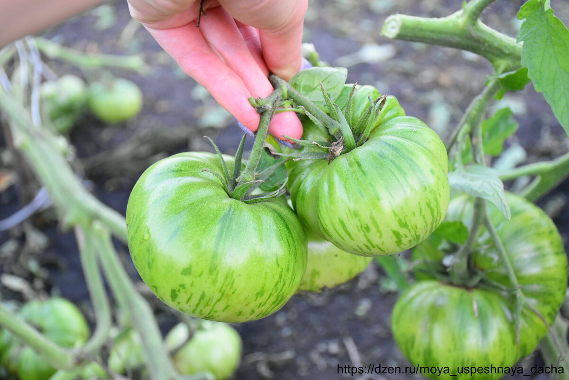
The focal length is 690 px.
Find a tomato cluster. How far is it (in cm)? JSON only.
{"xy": [270, 235], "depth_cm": 32.5}
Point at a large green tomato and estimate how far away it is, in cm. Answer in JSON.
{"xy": [211, 243], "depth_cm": 31.6}
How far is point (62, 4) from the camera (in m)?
0.386
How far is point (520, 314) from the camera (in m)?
0.411
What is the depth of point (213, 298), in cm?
31.8
